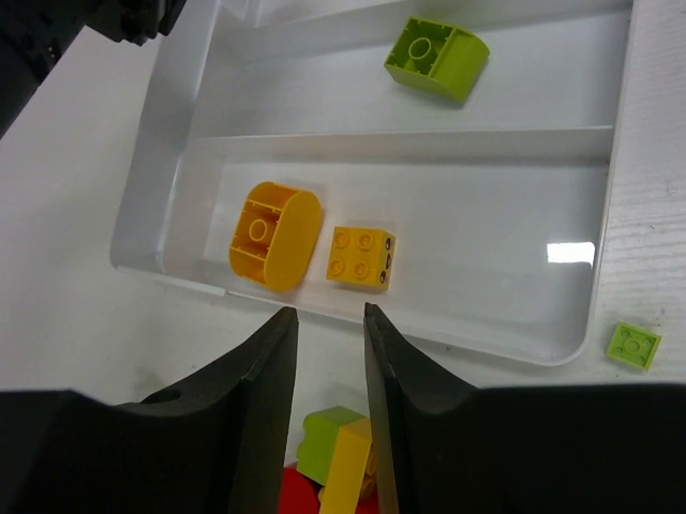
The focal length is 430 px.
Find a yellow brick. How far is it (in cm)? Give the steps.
Position in the image: (360, 257)
Endpoints: (330, 251), (391, 261)
Apparent span = sqrt((391 - 330)**2 + (261 - 251)**2) = 62 px
Real span ~ 3.6 cm
Distance = focal length * real span / apparent span = 430 * 3.6 / 62 = 25.0 cm
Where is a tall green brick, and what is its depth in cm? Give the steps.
Position in the image: (315, 452)
Endpoints: (302, 473), (340, 407)
Apparent span = sqrt((340 - 302)**2 + (473 - 407)**2) = 76 px
Real span ~ 4.0 cm
Distance = focal length * real span / apparent span = 430 * 4.0 / 76 = 22.6 cm
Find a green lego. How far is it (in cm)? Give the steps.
Position in the image: (436, 58)
Endpoints: (396, 44), (480, 72)
Apparent span = sqrt((480 - 396)**2 + (72 - 44)**2) = 89 px
Real span ~ 5.1 cm
Distance = focal length * real span / apparent span = 430 * 5.1 / 89 = 24.6 cm
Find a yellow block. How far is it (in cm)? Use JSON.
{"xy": [354, 443], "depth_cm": 21.1}
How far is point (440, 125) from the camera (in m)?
0.246
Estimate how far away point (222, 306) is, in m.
0.313
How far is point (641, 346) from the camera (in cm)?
17.4
